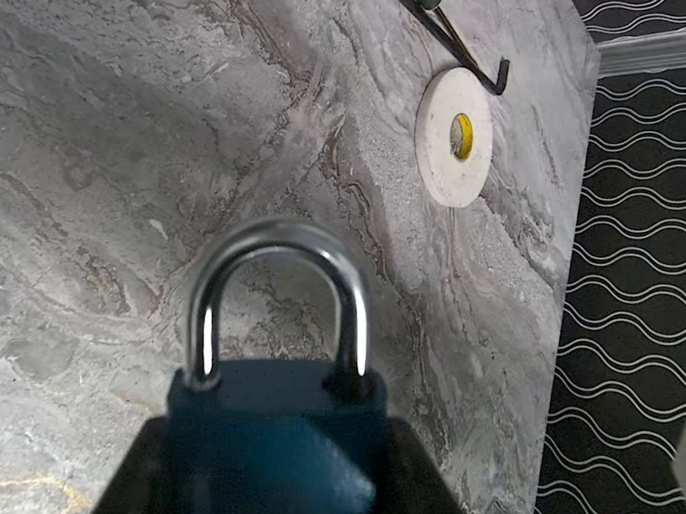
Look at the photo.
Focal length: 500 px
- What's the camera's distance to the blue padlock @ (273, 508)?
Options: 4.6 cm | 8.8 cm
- 8.8 cm
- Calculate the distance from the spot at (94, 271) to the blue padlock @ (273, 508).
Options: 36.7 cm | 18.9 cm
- 18.9 cm
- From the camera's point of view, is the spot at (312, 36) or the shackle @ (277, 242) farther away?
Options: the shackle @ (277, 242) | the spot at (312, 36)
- the spot at (312, 36)
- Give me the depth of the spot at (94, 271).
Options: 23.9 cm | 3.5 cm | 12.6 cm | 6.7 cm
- 23.9 cm
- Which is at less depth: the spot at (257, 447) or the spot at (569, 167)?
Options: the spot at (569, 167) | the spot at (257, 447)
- the spot at (257, 447)
